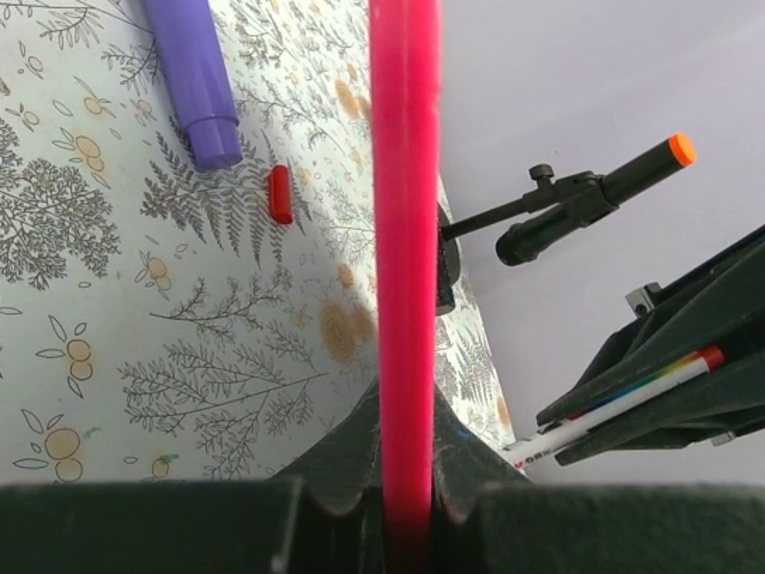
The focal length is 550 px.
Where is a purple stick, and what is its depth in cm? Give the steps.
Pixel: (178, 6)
Edges: (166, 77), (223, 62)
Apparent size = sqrt((223 - 166)^2 + (77 - 62)^2) = 59 px
Real size: about 3.1 cm
Depth = focal length * real size / apparent size = 550 * 3.1 / 59 = 28.9 cm
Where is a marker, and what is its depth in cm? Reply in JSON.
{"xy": [551, 439], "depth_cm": 21.2}
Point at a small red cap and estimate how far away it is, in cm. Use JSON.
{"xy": [278, 181], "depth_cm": 36.7}
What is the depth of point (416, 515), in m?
0.072
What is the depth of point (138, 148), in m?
0.272
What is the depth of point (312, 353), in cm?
35.7
